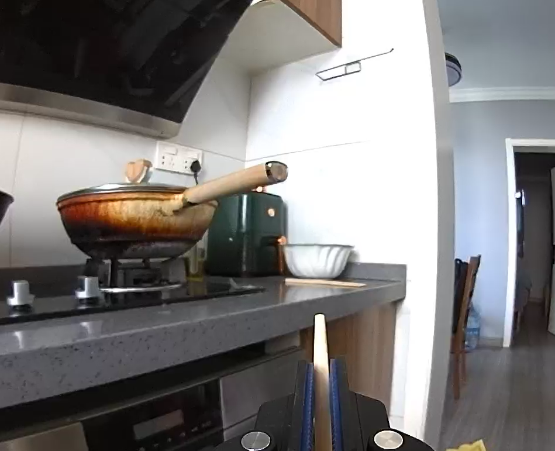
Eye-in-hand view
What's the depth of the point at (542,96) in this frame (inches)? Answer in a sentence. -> The point at (542,96) appears at a camera distance of 107.6 in.
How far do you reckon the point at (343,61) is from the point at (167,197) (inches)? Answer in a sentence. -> The segment joining the point at (343,61) and the point at (167,197) has a length of 31.7 in.
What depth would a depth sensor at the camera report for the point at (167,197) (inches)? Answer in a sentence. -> From the viewpoint of this photo, the point at (167,197) is 21.9 in away.
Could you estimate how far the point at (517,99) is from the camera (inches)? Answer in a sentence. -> The distance from the camera to the point at (517,99) is 113.9 in.
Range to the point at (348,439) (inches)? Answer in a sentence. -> The point at (348,439) appears at a camera distance of 2.9 in.
